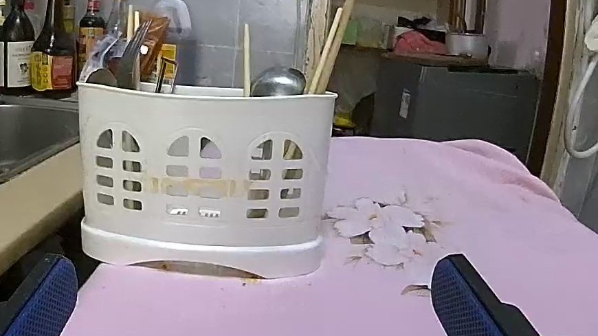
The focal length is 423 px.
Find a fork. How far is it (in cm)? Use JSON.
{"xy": [133, 60], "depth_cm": 31.7}
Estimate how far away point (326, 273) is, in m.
0.30
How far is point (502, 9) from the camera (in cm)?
162.1
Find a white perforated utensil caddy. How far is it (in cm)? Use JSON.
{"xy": [207, 169], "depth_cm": 27.4}
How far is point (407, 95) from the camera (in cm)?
137.3
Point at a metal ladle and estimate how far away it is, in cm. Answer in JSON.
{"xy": [279, 82], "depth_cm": 32.9}
